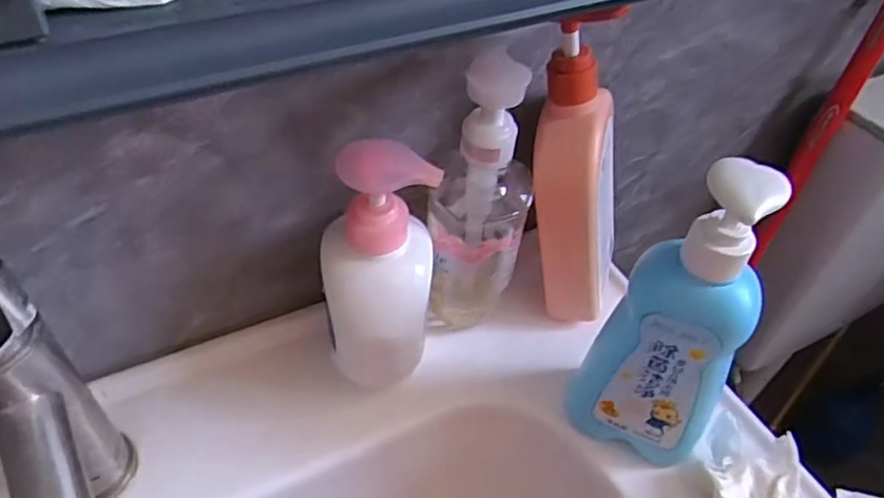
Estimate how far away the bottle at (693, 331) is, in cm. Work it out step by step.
Endpoints: (759, 163), (621, 440)
True size ≈ 17.2 cm
Size in pixels = √((759 - 621)² + (440 - 163)²) = 309 px
Focal length ≈ 620 px
Distance = focal length · true size / size in pixels = 620 · 17.2 / 309 = 34.5 cm
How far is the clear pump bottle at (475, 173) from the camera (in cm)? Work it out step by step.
Endpoints: (515, 60), (443, 329)
True size ≈ 18.2 cm
Size in pixels = √((515 - 443)² + (329 - 60)²) = 278 px
Distance = focal length · true size / size in pixels = 620 · 18.2 / 278 = 40.6 cm
